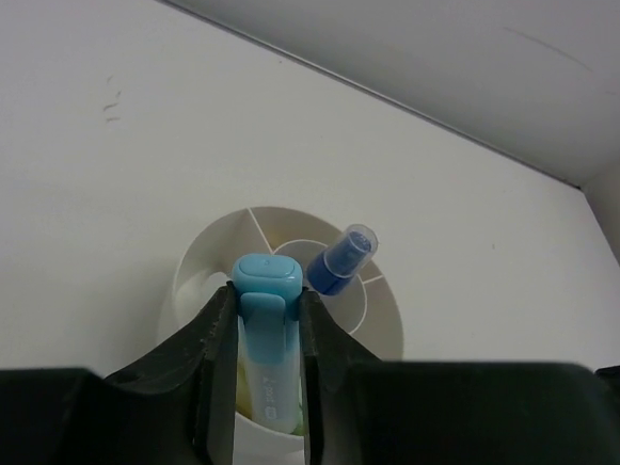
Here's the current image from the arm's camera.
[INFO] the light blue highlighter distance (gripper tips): 0.4 inches
